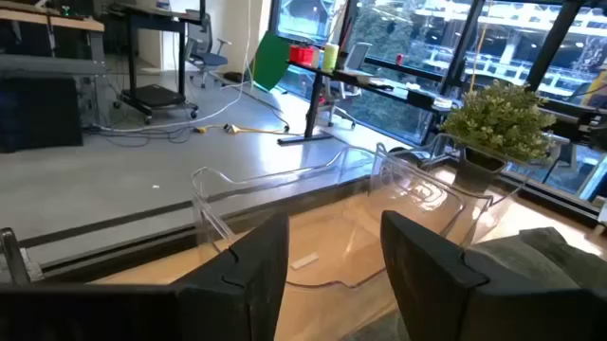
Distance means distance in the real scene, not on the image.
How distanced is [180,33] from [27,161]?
1714mm

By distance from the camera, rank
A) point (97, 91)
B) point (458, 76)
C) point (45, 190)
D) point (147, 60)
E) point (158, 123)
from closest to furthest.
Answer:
1. point (45, 190)
2. point (97, 91)
3. point (158, 123)
4. point (458, 76)
5. point (147, 60)

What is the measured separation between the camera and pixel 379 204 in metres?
0.497

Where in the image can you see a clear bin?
(284, 208)

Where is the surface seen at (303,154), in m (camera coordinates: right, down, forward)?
(-0.031, -0.178, 2.896)

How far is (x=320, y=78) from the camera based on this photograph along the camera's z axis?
2.930m

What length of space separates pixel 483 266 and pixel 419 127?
355.3 cm

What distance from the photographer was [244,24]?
4464mm

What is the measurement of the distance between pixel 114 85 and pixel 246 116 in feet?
4.425

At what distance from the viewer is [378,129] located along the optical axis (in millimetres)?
3668

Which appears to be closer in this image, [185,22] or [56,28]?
[56,28]

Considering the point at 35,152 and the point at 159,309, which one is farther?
the point at 35,152

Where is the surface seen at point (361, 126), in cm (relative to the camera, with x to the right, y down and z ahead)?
(68.0, -58.1, 377.0)

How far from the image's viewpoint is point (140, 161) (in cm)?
220.7

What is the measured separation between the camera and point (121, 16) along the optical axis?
259.7cm

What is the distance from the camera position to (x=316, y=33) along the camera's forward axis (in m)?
4.068

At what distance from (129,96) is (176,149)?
0.924m

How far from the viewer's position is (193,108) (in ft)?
10.604
